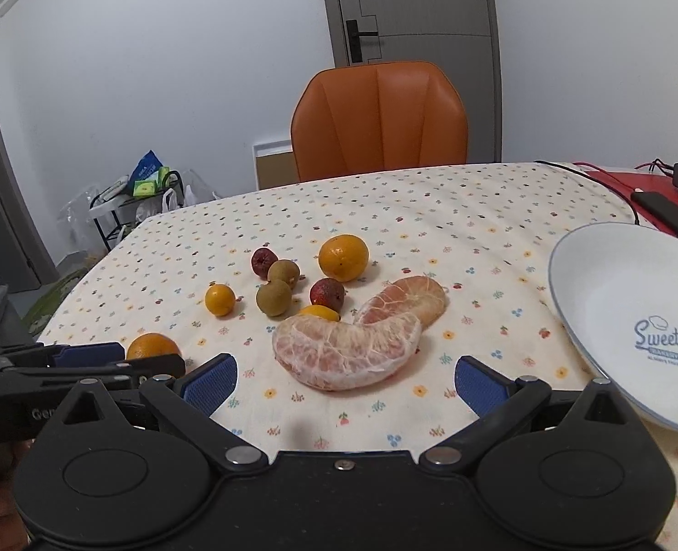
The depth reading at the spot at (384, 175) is 47.4 centimeters.
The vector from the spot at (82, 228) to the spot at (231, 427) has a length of 251.7 centimeters.
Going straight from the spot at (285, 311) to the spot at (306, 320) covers 4.8 centimeters.
